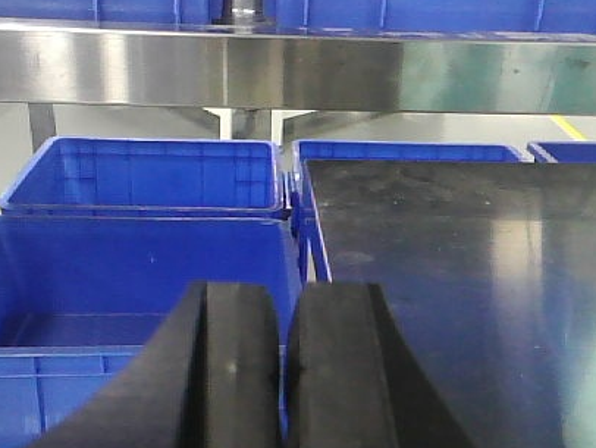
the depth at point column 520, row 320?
In camera coordinates, point column 520, row 320 has a depth of 404 mm.
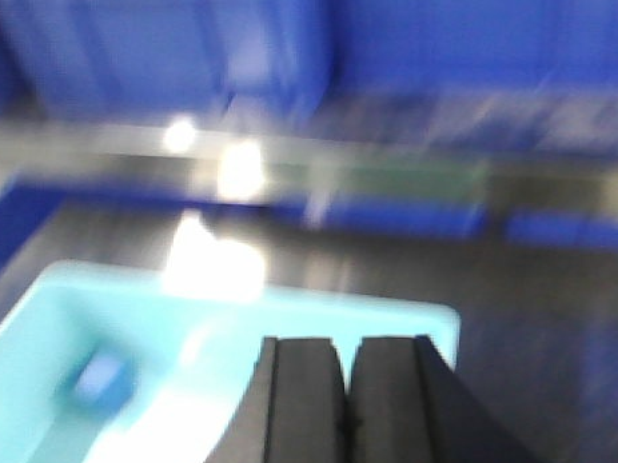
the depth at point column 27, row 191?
In camera coordinates, point column 27, row 191 has a depth of 1243 mm.
